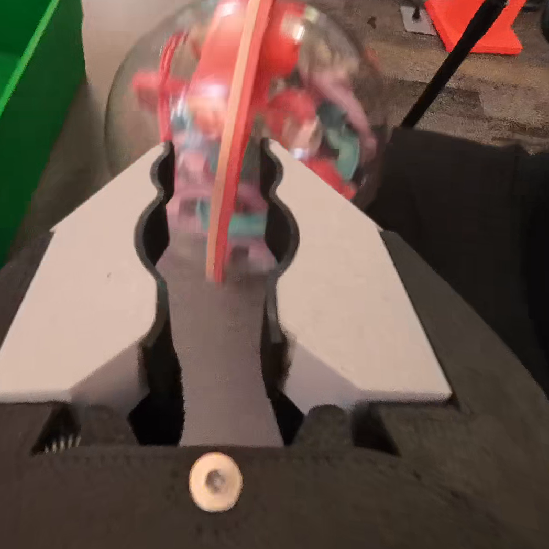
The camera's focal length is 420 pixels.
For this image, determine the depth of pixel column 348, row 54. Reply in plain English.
The camera sees pixel column 348, row 54 at a depth of 17.6 centimetres.
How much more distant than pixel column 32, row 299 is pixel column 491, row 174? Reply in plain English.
From the camera, pixel column 491, row 174 is more distant than pixel column 32, row 299 by 34.6 centimetres.
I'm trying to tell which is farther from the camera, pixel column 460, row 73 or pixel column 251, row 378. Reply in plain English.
Of pixel column 460, row 73 and pixel column 251, row 378, the camera is farther from pixel column 460, row 73.
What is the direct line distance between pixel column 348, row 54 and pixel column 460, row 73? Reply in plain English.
Pixel column 348, row 54 and pixel column 460, row 73 sit about 160.2 centimetres from each other.
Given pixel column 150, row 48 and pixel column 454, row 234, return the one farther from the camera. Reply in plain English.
Of the two, pixel column 150, row 48 and pixel column 454, row 234, the farther is pixel column 454, row 234.
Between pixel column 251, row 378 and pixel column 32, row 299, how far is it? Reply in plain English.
A straight line from pixel column 32, row 299 to pixel column 251, row 378 would be 20.8 centimetres long.
